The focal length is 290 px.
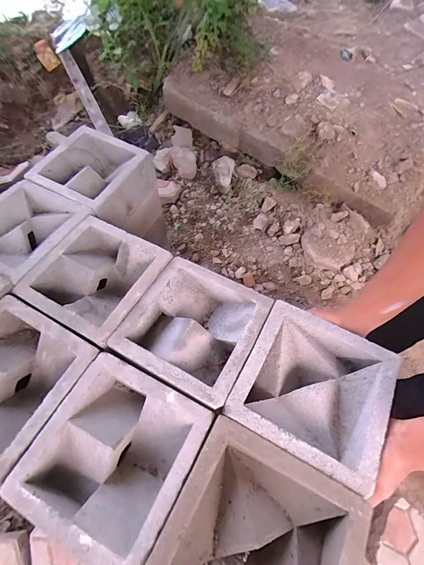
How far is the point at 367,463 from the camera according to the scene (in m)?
0.36

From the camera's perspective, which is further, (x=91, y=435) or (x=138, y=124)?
(x=138, y=124)

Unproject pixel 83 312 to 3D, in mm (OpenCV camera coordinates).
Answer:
(-211, 49, 471)

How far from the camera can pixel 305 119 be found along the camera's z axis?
1178 millimetres

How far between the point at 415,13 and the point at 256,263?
1952 millimetres

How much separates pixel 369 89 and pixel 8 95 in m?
1.65

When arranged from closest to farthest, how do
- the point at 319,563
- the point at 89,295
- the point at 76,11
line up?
the point at 319,563
the point at 89,295
the point at 76,11

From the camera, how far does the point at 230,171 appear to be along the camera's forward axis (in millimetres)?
1390

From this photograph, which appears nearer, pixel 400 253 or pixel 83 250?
pixel 400 253

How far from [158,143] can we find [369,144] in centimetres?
98.8

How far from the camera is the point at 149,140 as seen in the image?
1.48m

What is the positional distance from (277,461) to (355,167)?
3.833ft

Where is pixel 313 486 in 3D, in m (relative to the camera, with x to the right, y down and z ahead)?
(0.121, 0.243, 0.342)

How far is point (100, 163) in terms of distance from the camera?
705 millimetres

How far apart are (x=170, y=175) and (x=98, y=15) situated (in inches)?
31.77

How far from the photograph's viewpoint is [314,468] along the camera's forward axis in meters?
0.35

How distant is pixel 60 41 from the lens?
1.36 m

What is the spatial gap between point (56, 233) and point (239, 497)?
0.52 meters

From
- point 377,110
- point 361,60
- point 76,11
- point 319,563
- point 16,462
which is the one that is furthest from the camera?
point 76,11

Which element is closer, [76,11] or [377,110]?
[377,110]

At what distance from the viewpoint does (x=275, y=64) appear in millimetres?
1284

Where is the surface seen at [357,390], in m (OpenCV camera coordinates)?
(0.217, 0.161, 0.430)

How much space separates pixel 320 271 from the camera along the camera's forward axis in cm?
119.3
